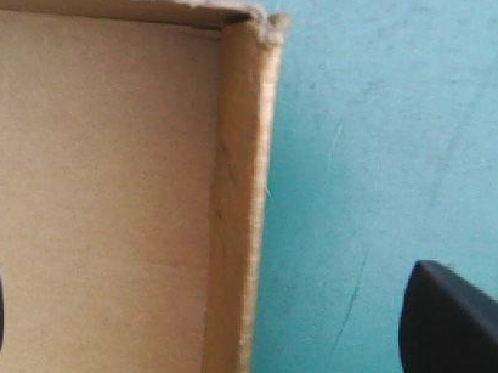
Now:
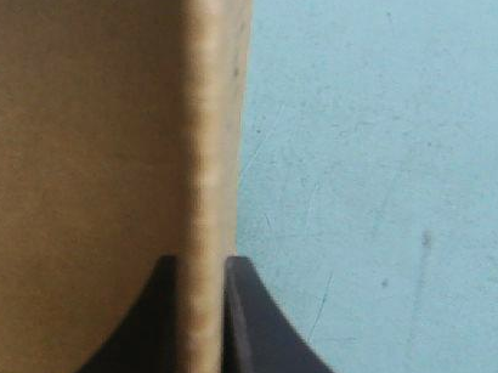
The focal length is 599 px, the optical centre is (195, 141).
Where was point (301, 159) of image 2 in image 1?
[308, 87]
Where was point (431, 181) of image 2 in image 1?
out of view
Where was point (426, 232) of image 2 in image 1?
out of view
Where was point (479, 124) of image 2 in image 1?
out of view
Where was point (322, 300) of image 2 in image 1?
[346, 299]
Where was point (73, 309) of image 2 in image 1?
out of view
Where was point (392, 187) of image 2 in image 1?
[462, 118]
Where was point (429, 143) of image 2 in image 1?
out of view
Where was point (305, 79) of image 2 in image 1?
out of view
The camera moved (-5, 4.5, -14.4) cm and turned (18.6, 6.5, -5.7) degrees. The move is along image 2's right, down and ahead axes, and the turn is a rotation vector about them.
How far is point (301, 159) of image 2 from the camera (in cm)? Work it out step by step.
Match in image 1: (308, 87)
Lens distortion: small
Corrected for the turn = (308, 87) rotated by (-18.6, -6.5, 5.7) degrees = (235, 292)
Disparity in y = 292 − 159 = 133 px
Pixels from centre = 292 − 141 = 151 px
Depth = (focal length × move down − pixels from centre × move ahead) ÷ disparity = (599 × 4.5 − 151 × (-14.4)) ÷ 133 = (2695.5 − (-2174.4)) ÷ 133 = 4869.9 ÷ 133 = 36.6 cm
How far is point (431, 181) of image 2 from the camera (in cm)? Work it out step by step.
Match in image 1: out of view, so can't triangulate
Depth ≈ 37.0 cm
